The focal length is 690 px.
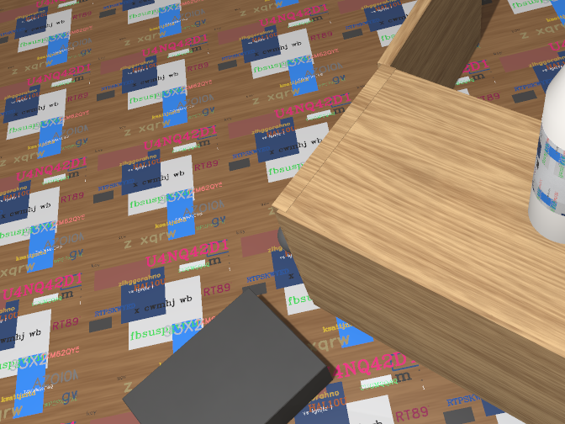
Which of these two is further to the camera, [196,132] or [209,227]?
[196,132]

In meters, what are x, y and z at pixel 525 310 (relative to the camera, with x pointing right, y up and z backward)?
(0.184, -0.074, -0.514)

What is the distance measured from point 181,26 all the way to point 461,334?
0.709m

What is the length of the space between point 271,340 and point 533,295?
0.939ft

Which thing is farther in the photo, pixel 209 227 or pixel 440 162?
pixel 209 227

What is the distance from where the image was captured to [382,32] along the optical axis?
38.49 inches

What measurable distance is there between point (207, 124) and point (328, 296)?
0.352 metres

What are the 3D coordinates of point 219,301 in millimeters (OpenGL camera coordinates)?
(-73, -104, -797)

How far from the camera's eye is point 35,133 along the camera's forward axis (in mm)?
1015

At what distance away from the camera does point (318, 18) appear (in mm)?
1021

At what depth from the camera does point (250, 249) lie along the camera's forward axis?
827 mm

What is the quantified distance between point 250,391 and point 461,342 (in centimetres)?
21.9

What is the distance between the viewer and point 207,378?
702 mm

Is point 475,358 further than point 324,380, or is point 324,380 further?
point 324,380

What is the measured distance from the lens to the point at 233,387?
2.264ft

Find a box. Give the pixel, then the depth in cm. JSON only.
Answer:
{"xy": [233, 373], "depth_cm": 69.8}

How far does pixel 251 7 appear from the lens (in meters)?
1.066

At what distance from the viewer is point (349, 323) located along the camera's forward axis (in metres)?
0.745
